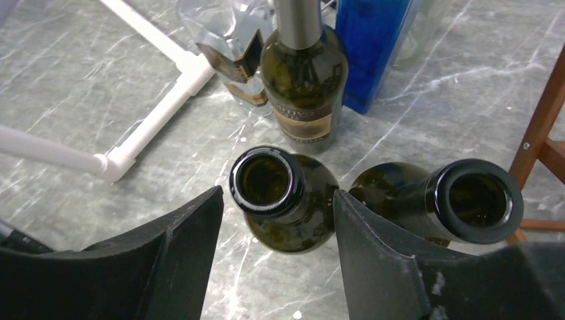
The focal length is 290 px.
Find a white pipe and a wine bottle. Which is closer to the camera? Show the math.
White pipe: at (22, 145), depth ≈ 28.0 cm
Wine bottle: at (304, 67), depth ≈ 20.8 cm
Comparison: 20.8 < 28.0
Closer to the camera: wine bottle
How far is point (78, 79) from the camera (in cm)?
47.6
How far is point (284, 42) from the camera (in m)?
0.19
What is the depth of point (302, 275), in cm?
37.1
